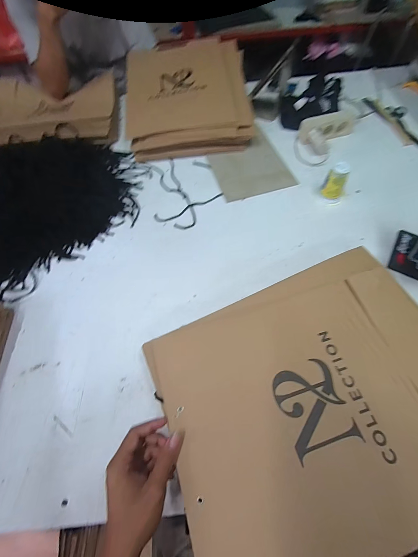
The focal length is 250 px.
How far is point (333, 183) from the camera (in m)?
0.572
